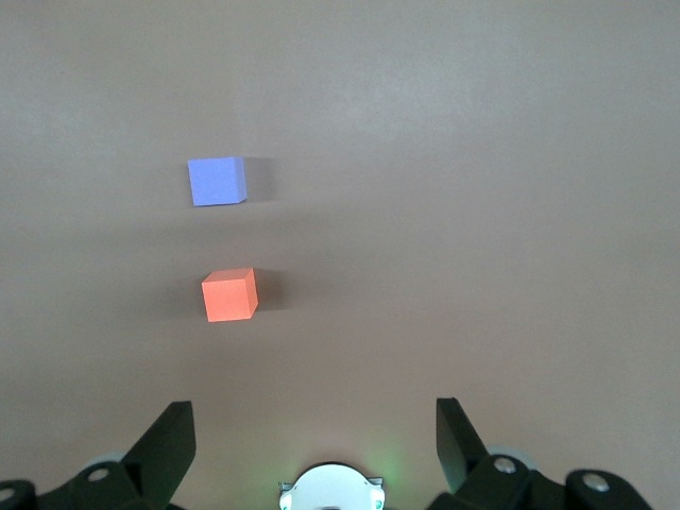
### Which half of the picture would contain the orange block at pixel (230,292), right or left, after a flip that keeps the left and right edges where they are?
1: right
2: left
2

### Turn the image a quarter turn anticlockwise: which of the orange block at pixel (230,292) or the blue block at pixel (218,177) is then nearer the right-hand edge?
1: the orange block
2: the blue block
1

